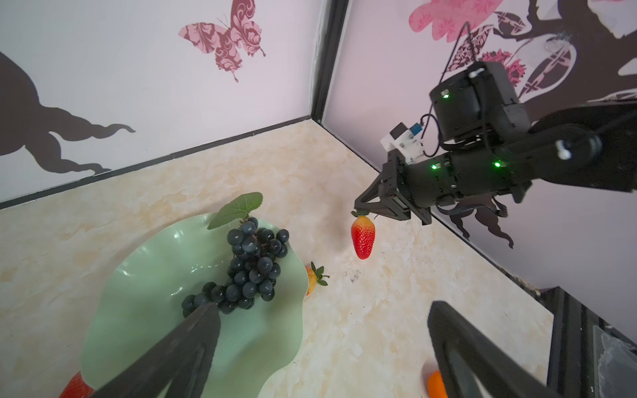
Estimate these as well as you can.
Please report the up or down distance, in the wrist camera image, between the gripper's pointing line and the orange-coloured fruit. Give it in mm. Just the number. Positive means up. -252
Which side of the fingers is the orange-coloured fruit on, and how far over? Give it in mm. Just the number. Positive means left. -148
Checking alignment with the red strawberry: does the arm go left or right? right
Robot, is the mint-green fruit bowl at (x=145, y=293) under 600 millimeters from your finger tips? (Y/N) Y
Along the tool's pointing axis, how far past the tip is the red strawberry? Give it in mm. Just the number. 203
